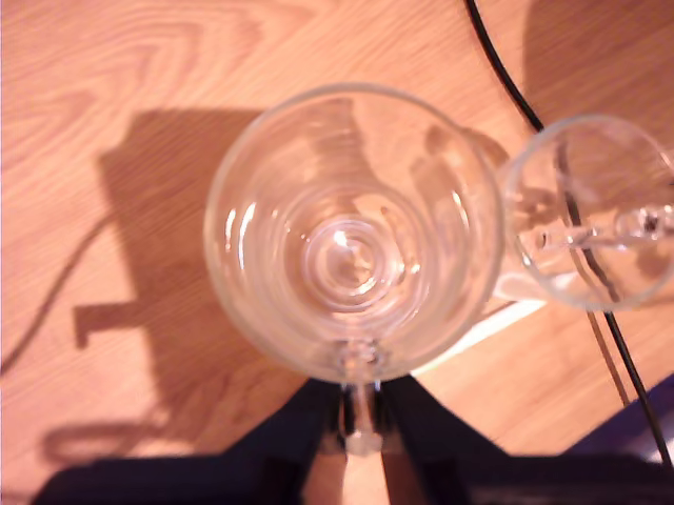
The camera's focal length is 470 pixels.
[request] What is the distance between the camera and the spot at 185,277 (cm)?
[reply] Roughly 23.4 centimeters.
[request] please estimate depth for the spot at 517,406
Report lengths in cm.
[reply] Roughly 25.8 centimeters.
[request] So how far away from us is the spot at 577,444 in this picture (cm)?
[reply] Roughly 26.1 centimeters.
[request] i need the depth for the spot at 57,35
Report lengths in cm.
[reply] Roughly 23.3 centimeters.
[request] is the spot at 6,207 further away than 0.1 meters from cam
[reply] Yes.
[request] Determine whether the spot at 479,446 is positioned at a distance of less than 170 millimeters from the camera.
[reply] Yes.
